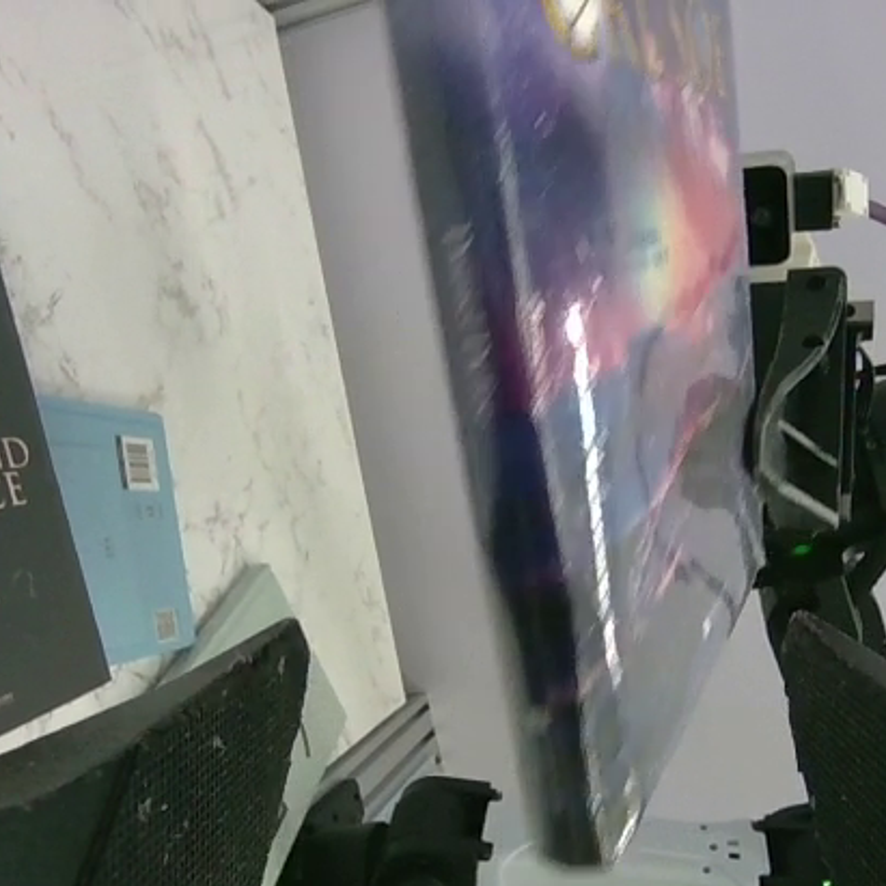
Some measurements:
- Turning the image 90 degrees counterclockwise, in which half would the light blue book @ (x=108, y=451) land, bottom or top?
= bottom
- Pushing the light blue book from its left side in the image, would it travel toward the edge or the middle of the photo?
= the middle
